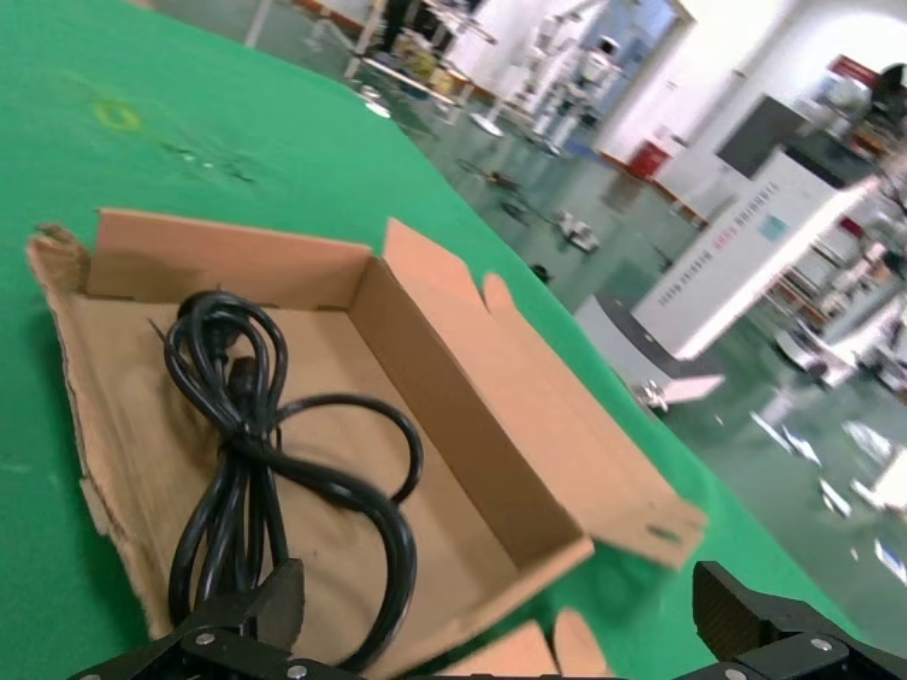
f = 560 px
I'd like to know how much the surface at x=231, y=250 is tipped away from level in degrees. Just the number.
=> 82
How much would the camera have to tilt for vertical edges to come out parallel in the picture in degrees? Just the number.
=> 29
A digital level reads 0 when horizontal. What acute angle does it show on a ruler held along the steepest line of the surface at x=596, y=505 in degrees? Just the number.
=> 15
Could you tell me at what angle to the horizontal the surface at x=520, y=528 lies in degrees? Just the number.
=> 87
